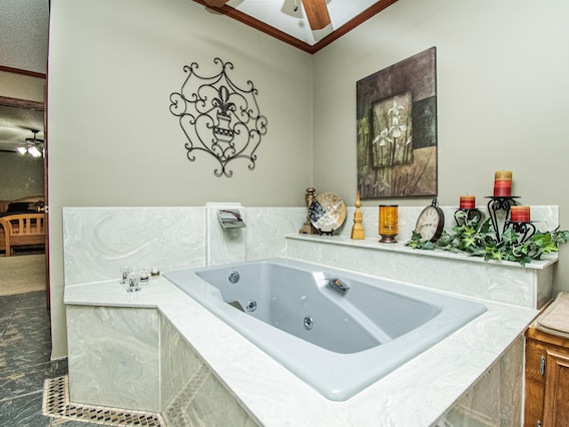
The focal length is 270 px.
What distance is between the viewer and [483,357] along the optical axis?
0.75 m

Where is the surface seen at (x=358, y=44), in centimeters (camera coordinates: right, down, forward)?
(60, -136, 218)

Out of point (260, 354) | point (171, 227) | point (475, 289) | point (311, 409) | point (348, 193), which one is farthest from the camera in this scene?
point (348, 193)

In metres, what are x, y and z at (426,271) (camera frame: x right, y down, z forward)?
(0.75, 0.30, 1.42)

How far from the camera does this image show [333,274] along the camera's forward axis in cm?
169

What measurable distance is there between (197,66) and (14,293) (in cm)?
295

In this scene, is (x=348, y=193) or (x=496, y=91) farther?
(x=348, y=193)

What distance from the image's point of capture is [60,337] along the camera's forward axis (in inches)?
63.7

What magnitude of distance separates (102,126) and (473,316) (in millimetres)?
2133

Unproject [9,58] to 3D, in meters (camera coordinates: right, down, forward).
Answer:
(-2.66, -1.50, 2.76)

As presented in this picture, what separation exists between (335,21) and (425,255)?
1964 millimetres

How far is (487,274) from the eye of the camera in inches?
47.5

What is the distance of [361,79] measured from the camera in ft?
7.07

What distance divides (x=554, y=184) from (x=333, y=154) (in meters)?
1.50

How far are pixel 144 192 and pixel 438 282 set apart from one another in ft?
5.99

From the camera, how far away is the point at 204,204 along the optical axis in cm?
206

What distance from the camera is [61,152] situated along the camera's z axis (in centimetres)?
159

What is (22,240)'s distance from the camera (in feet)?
17.8

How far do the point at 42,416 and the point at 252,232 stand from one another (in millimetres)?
1469

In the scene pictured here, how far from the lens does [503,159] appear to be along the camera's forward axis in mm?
1421

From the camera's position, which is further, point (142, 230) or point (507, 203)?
point (142, 230)

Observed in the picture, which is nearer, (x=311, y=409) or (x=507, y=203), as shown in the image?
(x=311, y=409)

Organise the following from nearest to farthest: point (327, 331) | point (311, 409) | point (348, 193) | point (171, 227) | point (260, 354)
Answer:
point (311, 409), point (260, 354), point (327, 331), point (171, 227), point (348, 193)
